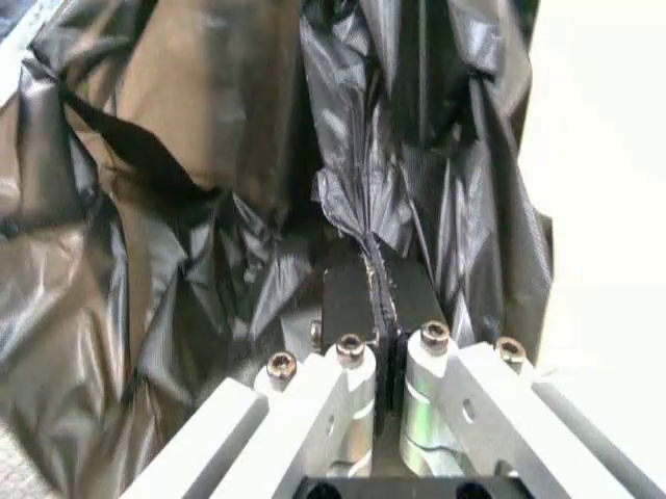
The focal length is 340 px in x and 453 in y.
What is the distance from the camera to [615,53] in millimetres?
250

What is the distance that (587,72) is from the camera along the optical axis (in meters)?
0.26

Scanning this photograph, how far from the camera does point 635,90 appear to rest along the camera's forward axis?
0.25 meters

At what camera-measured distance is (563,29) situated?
25.6cm
